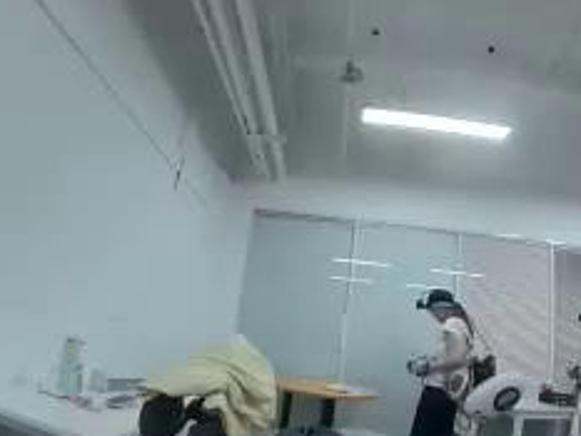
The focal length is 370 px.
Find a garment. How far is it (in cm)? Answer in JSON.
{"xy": [233, 374], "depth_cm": 68.1}
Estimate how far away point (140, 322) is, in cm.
222.6
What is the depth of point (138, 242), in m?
2.14
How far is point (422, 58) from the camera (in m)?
3.08
